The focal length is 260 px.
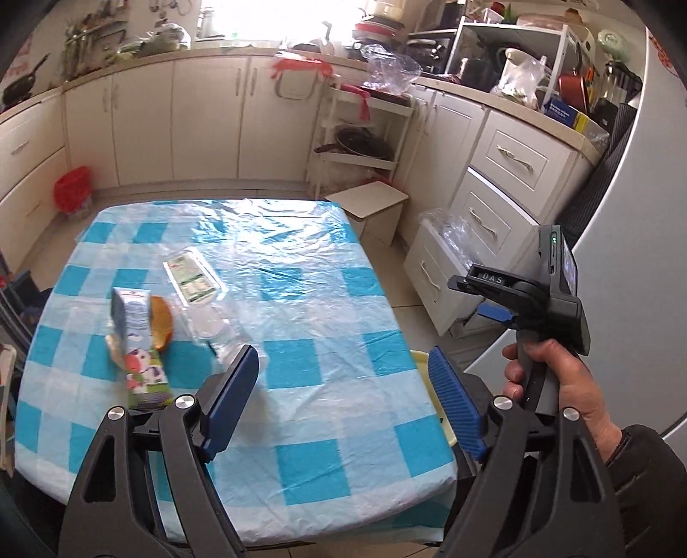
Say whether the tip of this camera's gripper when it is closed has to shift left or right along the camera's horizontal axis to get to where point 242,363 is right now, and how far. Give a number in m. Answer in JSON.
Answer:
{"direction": "left", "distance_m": 0.041}

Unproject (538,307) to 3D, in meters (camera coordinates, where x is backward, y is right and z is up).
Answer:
(-0.174, 0.163, -0.024)

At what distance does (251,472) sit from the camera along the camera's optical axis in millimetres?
165

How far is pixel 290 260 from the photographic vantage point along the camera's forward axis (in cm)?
36.6

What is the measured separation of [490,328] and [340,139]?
102.4cm

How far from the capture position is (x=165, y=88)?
780 mm

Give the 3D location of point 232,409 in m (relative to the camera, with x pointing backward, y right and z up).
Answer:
(-0.084, -0.040, -0.049)

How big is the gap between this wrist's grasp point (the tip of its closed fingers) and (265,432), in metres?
0.136

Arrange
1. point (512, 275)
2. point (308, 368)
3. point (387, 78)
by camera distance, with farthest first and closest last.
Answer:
point (387, 78)
point (308, 368)
point (512, 275)

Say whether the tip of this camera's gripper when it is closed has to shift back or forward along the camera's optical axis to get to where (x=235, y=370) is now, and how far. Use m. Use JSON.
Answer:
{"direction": "back", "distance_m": 0.035}

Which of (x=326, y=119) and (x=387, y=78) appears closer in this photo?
(x=387, y=78)

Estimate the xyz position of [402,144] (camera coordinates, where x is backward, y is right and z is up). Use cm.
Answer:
(-108.6, 28.4, 62.4)

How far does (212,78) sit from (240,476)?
4.484 feet

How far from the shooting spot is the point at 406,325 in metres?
0.892

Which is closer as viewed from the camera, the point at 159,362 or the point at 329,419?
the point at 159,362

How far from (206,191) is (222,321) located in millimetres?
1290

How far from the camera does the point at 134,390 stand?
0.140 m

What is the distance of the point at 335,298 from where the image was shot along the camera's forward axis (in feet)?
1.091

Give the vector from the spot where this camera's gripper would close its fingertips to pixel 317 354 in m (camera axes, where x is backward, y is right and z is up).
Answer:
(-0.139, -0.025, -0.044)

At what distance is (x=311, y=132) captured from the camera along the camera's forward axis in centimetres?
116.0

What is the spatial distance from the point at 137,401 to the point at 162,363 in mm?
82

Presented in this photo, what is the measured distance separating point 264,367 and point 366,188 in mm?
919

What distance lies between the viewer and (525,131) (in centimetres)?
49.2

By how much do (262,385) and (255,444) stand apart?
0.059 m

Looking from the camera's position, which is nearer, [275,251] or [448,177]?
[275,251]

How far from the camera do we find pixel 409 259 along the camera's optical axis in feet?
3.069

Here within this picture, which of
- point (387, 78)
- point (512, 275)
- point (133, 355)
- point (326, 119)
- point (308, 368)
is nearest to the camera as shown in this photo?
point (133, 355)
